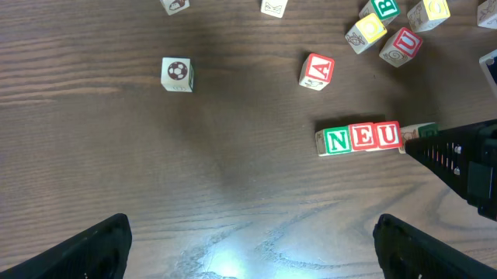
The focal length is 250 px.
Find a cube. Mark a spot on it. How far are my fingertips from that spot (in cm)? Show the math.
Where the fingertips would meet: pixel (247, 229), depth ≈ 9.5 cm
Cube: pixel (368, 30), depth ≈ 29.8 cm
Forward = object depth − fingertip depth = 29.8 − 9.5 = 20.3 cm
Right of the fingertips ≈ 14.2 cm
Down from the fingertips ≈ -16.4 cm
Distance = √(forward² + right² + down²) = √(20.3² + 14.2² + (-16.4)²) = 29.7 cm
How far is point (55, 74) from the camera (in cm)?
29.4
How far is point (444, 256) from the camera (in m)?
0.063
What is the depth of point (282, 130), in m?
0.307
